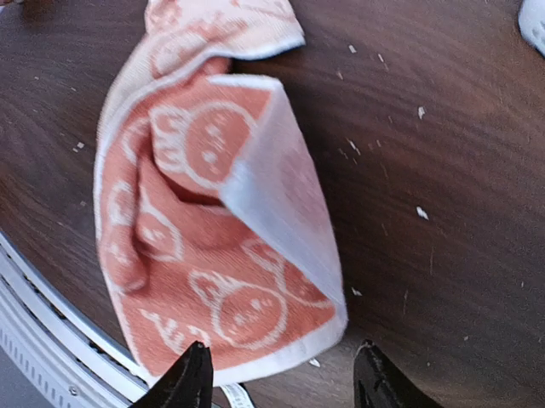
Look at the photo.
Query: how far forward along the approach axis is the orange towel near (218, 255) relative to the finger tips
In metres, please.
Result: 0.067 metres
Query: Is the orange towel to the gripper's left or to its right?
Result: Left
